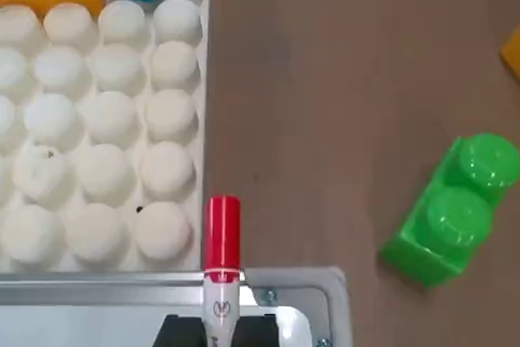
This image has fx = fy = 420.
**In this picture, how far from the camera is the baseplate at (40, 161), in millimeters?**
About 201 mm from the camera.

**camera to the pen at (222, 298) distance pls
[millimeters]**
Maybe 135 mm.

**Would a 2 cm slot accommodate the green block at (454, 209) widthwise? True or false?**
false

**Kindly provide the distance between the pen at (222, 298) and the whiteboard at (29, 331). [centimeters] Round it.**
It comes to 11 cm.

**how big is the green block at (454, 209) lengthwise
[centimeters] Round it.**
Around 8 cm, longest side.

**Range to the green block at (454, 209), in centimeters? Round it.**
Approximately 17 cm.

